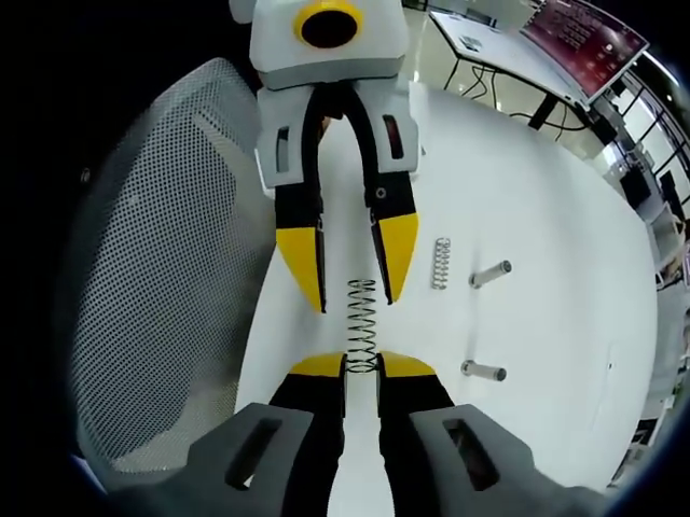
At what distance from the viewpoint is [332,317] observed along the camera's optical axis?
0.662 ft

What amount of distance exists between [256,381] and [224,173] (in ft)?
0.65

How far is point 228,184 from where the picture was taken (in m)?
0.19

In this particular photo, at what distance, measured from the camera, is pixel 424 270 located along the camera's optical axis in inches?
8.62

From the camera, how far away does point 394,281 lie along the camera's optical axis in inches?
4.61

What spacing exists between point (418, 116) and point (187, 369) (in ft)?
1.46

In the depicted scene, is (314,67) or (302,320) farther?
(302,320)

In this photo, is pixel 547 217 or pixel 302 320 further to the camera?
pixel 547 217

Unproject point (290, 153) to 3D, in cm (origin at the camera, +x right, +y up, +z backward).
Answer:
(-3.2, 5.2, -10.6)

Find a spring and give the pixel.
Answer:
(362,312)

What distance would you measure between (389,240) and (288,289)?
132mm

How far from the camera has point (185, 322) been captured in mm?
161

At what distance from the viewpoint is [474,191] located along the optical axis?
256 millimetres

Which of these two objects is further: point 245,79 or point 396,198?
point 245,79

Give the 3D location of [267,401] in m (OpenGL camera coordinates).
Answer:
(-0.080, -0.136, -0.171)

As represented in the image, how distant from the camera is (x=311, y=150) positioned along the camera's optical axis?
0.11 m

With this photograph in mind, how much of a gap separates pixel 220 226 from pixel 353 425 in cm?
22.5

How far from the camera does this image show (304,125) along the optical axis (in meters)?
0.10
